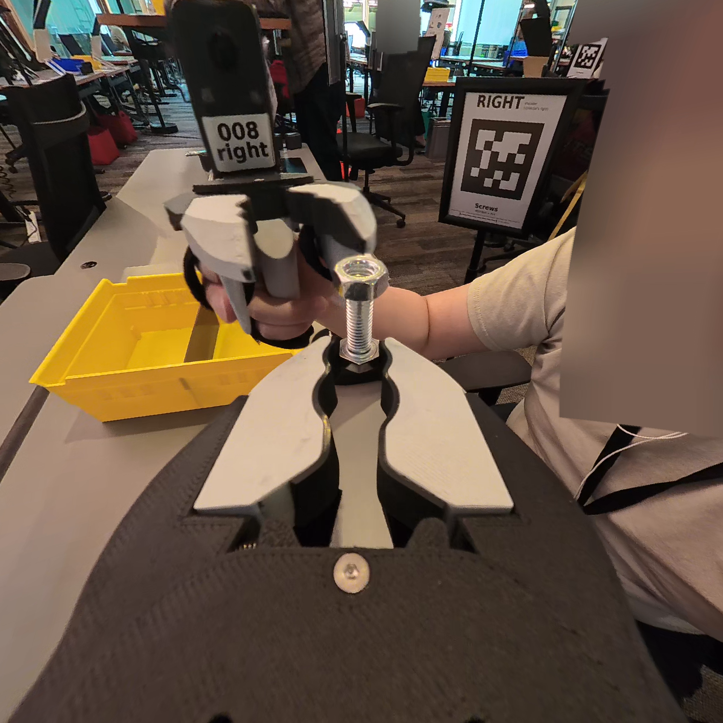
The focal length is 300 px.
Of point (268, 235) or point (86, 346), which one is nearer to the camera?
point (268, 235)

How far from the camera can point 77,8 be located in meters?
4.045

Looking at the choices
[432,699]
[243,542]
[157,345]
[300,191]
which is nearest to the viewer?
[432,699]

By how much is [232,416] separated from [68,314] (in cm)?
71.6

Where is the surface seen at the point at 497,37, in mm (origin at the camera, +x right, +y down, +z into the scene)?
(1930, -4607, 4312)

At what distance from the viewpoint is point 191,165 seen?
1.320 m

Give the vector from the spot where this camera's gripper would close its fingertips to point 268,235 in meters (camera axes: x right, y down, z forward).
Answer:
(-0.056, -0.067, 0.039)

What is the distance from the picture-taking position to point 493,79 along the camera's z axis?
2.018 ft

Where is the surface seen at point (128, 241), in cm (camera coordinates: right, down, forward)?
(-64.2, -33.1, 83.8)

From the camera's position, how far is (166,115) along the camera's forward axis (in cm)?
486.5

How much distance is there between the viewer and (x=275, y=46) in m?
1.656

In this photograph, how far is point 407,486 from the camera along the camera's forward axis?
0.068 metres

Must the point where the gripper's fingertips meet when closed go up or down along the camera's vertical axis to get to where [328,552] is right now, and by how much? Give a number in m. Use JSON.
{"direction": "down", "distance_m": 0.042}

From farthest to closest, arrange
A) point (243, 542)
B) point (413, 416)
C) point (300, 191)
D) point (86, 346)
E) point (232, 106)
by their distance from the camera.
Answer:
point (86, 346) → point (232, 106) → point (300, 191) → point (413, 416) → point (243, 542)

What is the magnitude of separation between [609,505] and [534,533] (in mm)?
353

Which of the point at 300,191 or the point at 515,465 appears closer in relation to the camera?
the point at 515,465

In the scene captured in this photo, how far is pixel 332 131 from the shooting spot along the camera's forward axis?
1.897 metres

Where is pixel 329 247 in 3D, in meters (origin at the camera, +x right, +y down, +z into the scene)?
(-0.017, -0.061, 0.163)

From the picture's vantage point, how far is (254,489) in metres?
0.067

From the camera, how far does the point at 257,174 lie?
0.686ft

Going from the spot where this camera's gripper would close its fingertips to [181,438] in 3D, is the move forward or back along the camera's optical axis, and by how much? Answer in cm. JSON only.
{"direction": "forward", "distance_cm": 25.5}

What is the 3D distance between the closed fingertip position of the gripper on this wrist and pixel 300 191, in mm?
82

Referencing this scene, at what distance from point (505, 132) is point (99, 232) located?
1.103 m

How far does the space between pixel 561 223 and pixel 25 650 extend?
1958 millimetres

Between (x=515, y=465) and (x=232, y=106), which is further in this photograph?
(x=232, y=106)

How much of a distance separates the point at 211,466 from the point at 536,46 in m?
3.216

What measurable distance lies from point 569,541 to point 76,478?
0.496 m
